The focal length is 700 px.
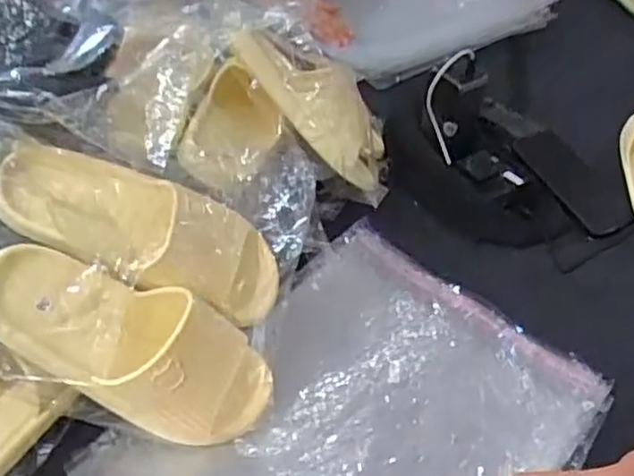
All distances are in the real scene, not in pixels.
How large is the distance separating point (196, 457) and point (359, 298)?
232 millimetres

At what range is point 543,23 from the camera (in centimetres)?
124.1

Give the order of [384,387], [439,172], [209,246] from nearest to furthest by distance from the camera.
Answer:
[209,246], [384,387], [439,172]

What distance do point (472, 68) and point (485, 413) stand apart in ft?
1.383

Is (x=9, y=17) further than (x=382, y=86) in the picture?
No

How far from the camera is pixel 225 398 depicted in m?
0.603

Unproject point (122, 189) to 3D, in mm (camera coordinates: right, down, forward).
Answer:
(-173, -43, 632)

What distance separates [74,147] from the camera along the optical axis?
2.044 ft

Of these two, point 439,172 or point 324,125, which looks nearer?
point 324,125

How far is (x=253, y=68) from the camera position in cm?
73.5

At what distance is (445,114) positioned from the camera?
0.852 meters

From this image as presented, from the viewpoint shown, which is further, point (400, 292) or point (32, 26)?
point (400, 292)

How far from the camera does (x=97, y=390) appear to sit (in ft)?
1.791

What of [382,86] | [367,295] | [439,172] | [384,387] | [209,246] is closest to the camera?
[209,246]

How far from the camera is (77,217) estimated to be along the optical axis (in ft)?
2.001

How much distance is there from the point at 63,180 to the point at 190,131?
14.6cm

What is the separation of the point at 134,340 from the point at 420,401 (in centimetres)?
26.2

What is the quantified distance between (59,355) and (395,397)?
0.296 m

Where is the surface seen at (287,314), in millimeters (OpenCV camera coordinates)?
(-29, 74, 685)

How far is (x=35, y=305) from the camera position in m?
0.556

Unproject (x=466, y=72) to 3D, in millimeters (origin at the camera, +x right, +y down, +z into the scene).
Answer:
(180, -200, 844)

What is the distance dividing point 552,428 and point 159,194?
16.17 inches

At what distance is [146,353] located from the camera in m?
0.591
